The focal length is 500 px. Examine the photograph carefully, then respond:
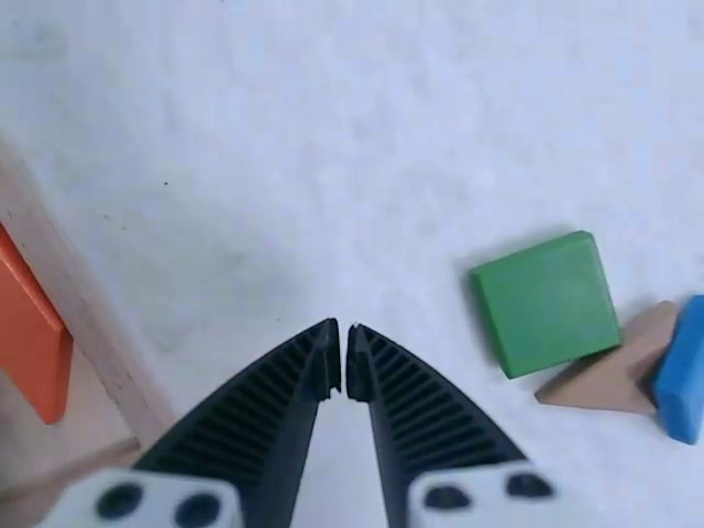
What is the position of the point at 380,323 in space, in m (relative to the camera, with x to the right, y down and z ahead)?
(0.011, 0.023, 0.167)

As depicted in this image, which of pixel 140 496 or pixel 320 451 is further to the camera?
pixel 320 451

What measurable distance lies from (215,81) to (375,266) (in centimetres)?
7.6

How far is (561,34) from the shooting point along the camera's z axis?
14.5 centimetres

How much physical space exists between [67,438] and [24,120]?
111 millimetres

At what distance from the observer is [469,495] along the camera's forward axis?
0.248ft

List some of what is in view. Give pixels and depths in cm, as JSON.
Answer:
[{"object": "tan triangle", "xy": [605, 373], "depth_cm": 15.9}, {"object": "green square", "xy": [545, 303], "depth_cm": 15.3}]

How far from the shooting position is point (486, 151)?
0.15m

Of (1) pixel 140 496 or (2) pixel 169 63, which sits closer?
(1) pixel 140 496

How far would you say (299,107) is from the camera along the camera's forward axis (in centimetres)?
15.4

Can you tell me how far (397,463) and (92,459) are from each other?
142mm

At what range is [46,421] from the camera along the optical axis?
0.18 metres

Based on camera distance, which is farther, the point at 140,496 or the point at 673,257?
the point at 673,257

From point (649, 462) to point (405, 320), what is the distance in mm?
98

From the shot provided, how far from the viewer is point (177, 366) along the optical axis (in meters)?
0.17

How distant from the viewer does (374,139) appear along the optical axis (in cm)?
15.4

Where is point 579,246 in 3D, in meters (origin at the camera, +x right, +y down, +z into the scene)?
(0.070, -0.003, 0.150)

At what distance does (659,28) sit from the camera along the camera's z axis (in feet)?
0.47
